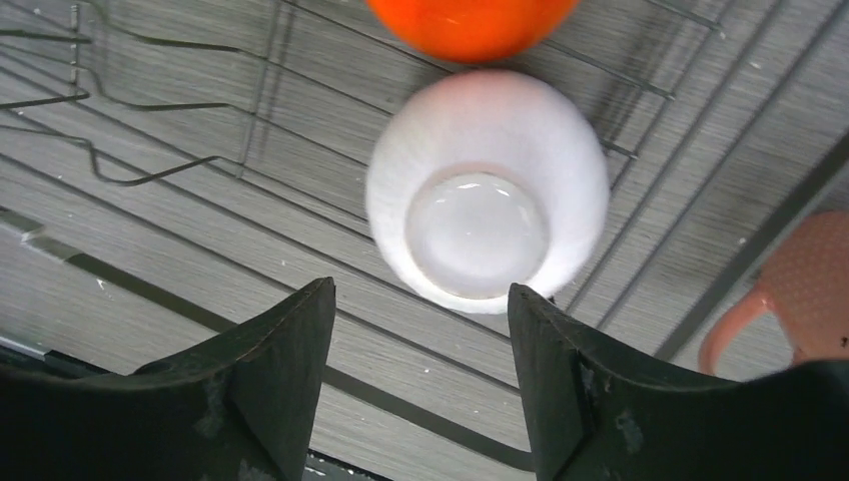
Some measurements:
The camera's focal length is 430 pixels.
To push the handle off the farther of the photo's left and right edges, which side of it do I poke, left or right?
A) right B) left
A)
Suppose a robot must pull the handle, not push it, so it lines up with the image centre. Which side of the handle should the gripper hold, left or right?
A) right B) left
B)
